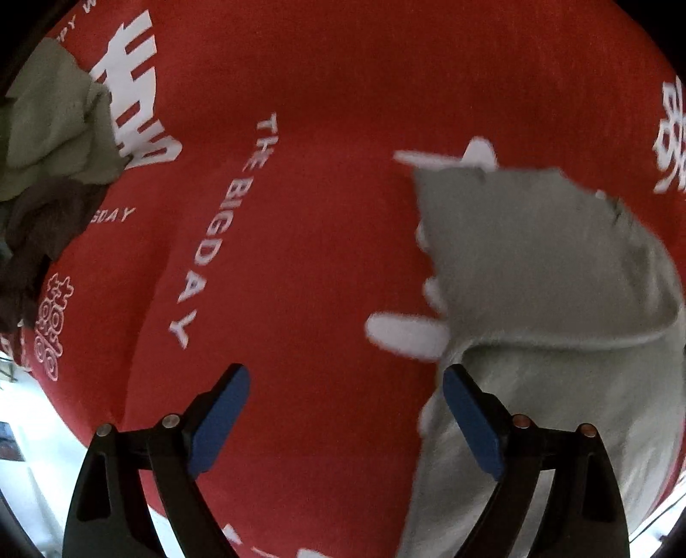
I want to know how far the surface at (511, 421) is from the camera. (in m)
It's 0.067 metres away.
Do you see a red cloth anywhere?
Yep
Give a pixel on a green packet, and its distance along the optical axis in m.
I can't answer that: there isn't a green packet in the photo.
